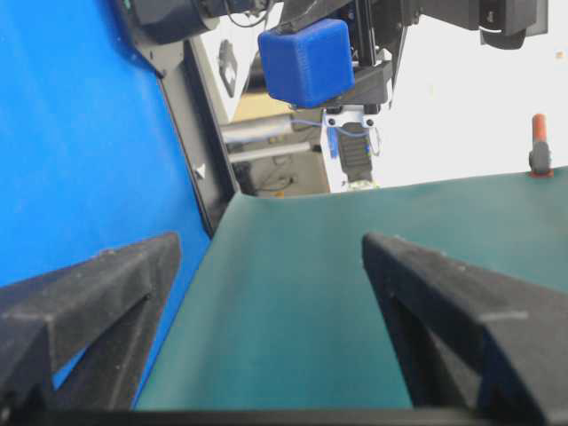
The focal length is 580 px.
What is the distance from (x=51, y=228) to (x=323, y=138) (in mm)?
2104

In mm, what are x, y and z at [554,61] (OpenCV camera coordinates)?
(1442, -838, 3030)

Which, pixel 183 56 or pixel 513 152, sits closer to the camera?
pixel 183 56

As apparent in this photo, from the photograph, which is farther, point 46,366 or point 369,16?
point 369,16

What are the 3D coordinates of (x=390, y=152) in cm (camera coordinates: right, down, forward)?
(59.8, -37.1, 312.5)

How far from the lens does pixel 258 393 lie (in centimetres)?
63.3

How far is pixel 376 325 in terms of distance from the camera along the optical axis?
693 mm

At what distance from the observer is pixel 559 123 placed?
307.0 cm

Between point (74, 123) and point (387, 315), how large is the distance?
19.96 inches

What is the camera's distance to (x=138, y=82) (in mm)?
714

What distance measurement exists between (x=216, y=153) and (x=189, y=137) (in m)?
0.11

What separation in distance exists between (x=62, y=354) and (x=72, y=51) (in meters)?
0.56

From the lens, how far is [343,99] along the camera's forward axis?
380mm

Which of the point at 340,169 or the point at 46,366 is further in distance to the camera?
the point at 340,169

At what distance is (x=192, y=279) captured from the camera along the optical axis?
80.6cm

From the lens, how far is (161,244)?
0.14 metres

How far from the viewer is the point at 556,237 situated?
2.502ft
